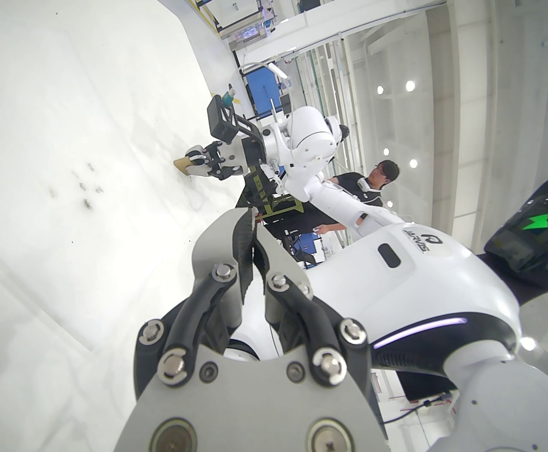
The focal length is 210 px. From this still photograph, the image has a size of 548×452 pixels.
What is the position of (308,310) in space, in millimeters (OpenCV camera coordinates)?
(18, 31, 77)

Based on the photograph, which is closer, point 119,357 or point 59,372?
point 59,372

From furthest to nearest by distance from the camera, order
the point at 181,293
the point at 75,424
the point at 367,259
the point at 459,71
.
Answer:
the point at 459,71
the point at 367,259
the point at 181,293
the point at 75,424

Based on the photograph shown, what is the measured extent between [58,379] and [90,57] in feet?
1.226

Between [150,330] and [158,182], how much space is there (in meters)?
0.309

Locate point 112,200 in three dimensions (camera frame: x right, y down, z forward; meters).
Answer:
(-0.175, -0.033, 0.238)

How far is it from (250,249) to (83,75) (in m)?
0.318

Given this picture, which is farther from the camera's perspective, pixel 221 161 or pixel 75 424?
pixel 221 161

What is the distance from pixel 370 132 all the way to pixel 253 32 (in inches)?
140.21

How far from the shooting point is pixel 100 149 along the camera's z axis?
23.8cm

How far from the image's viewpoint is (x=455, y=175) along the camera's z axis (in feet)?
11.682

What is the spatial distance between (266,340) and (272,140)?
15.50 inches

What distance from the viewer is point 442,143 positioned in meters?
3.635

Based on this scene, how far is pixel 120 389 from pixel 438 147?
5371 millimetres

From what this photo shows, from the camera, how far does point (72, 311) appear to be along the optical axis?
169 millimetres

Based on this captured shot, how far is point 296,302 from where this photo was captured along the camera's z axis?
0.265 feet

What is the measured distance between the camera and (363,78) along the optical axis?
15.253 ft

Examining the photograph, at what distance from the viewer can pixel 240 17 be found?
3887 mm

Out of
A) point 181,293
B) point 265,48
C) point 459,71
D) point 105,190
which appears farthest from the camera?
point 265,48

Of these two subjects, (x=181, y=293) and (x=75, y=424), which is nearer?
(x=75, y=424)

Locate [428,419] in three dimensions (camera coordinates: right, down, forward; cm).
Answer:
(268.3, 302.6, 288.8)

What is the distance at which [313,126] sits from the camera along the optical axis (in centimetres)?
35.4

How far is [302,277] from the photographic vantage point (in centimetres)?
9.5
